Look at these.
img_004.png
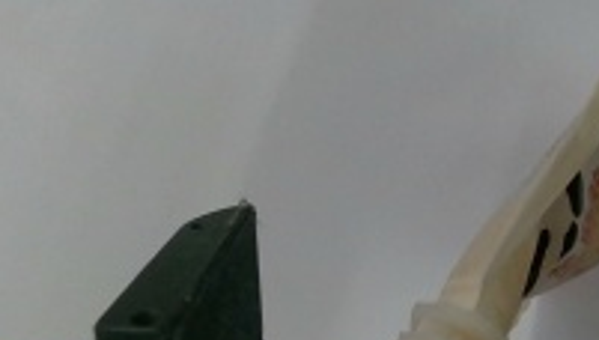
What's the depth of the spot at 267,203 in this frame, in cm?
Looks like 25.7cm.
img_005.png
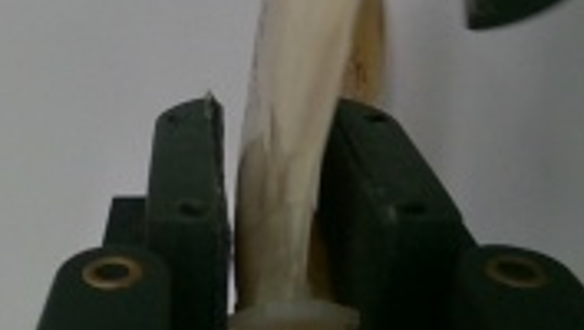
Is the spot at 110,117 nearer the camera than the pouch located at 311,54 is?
No
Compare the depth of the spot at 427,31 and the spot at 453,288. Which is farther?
The spot at 427,31 is the farther one.
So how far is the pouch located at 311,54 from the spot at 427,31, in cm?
Just about 14.4cm.
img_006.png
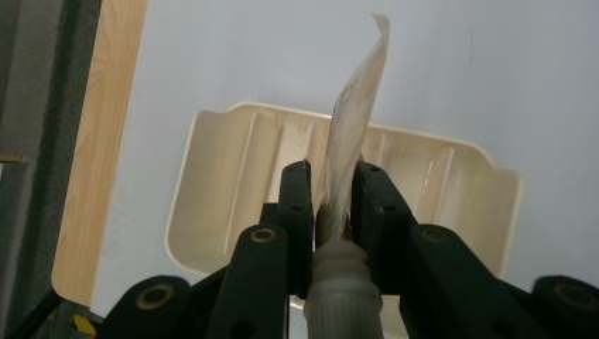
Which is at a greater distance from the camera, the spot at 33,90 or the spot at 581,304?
Farther: the spot at 33,90
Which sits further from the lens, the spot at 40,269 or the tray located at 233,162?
Farther: the spot at 40,269
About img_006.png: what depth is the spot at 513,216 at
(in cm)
Around 18.7cm.
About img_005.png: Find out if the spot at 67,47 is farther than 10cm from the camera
Yes
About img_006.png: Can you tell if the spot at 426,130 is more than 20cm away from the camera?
Yes
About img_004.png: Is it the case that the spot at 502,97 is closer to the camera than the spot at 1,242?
Yes
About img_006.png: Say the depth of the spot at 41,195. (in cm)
Estimated at 116.3cm.
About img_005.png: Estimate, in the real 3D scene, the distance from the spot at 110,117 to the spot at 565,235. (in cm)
Straight line: 14.1cm.
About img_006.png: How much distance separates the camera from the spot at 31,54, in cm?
Approximately 117.8cm.
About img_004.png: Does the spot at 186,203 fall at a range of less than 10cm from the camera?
No
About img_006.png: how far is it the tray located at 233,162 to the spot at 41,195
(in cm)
That's roughly 127.5cm.
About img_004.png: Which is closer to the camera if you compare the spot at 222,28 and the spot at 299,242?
The spot at 299,242 is nearer the lens.
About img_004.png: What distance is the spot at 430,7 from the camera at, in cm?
Roughly 26.6cm.
